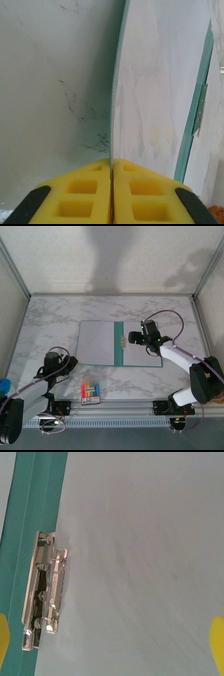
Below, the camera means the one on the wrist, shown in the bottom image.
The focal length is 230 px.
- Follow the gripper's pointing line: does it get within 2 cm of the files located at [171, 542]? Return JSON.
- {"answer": false}
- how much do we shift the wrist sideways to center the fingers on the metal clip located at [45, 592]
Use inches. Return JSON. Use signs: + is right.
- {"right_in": -2.2}
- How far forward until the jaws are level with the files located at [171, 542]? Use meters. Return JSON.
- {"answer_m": 0.095}
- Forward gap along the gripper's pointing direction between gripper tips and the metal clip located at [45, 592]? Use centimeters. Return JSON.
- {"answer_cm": 8.9}
